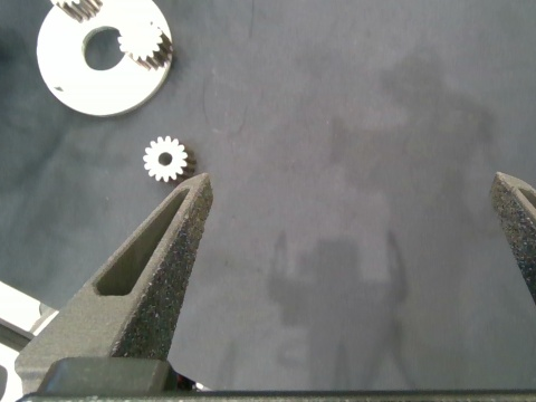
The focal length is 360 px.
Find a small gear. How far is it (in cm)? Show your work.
Location: (170, 165)
Endpoints: (146, 162), (192, 155)
Size in pixels = sqrt((192 - 146)**2 + (162 - 155)**2) = 47 px
Real size ~ 4.3 cm
Depth = focal length * real size / size in pixels = 360 * 4.3 / 47 = 32.9 cm
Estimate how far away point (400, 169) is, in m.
0.358
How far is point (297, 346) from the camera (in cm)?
34.9
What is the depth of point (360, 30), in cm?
37.1
